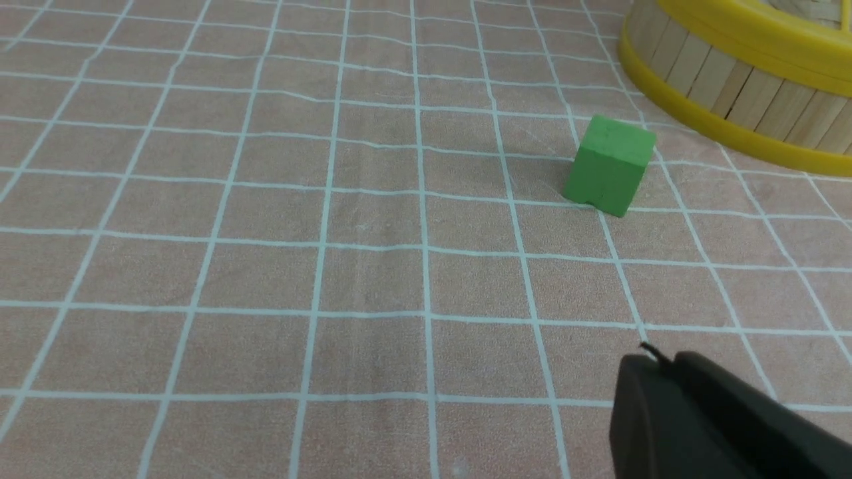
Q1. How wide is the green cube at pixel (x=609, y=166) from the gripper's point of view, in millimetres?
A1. Around 35 millimetres, I'd say.

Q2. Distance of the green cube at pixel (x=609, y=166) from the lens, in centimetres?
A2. About 30.6 centimetres.

